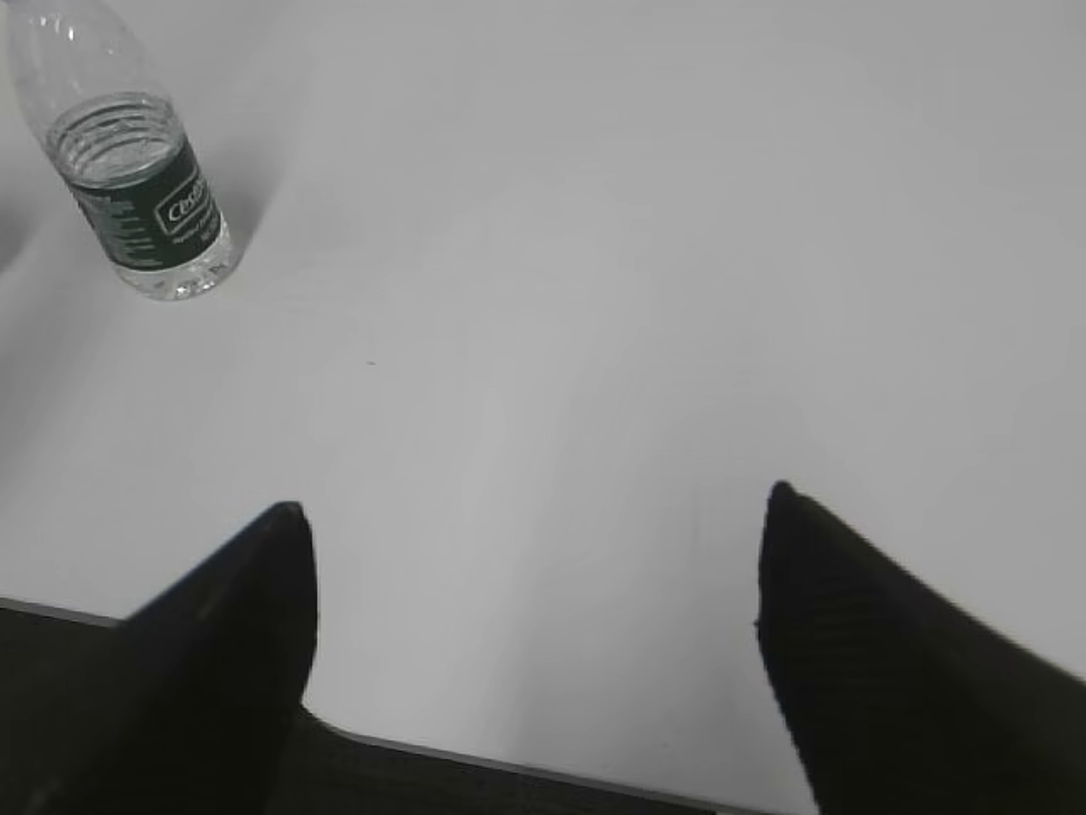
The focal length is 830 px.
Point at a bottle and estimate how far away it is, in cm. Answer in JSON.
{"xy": [99, 114], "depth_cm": 35.0}
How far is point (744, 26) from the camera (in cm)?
56.6
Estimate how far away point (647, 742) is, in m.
0.306
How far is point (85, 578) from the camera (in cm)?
34.4
